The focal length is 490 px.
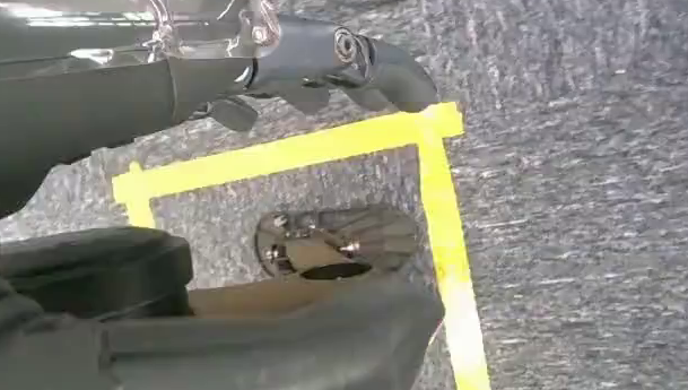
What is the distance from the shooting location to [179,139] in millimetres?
748

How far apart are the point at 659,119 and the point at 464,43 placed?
0.257 meters

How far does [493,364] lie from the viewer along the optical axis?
25.25 inches

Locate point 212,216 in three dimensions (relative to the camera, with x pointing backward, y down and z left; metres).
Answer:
(-0.732, 0.033, 0.200)

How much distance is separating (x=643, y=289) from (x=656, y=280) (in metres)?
0.019

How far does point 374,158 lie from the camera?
0.679m

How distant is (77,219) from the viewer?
2.585 ft

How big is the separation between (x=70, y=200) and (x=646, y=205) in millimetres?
850

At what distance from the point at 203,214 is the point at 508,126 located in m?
0.456

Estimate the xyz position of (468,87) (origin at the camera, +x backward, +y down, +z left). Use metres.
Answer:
(-0.654, -0.143, -0.165)

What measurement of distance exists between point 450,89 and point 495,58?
2.75 inches

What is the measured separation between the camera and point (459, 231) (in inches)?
25.67

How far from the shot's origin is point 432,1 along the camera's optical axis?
66.8 centimetres

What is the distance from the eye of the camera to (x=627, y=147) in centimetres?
60.9

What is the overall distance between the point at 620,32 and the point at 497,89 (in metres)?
0.161

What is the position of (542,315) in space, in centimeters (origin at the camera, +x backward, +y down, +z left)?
(-62.7, 15.7, -25.8)

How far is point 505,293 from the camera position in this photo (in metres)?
0.639

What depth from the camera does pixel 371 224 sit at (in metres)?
0.660
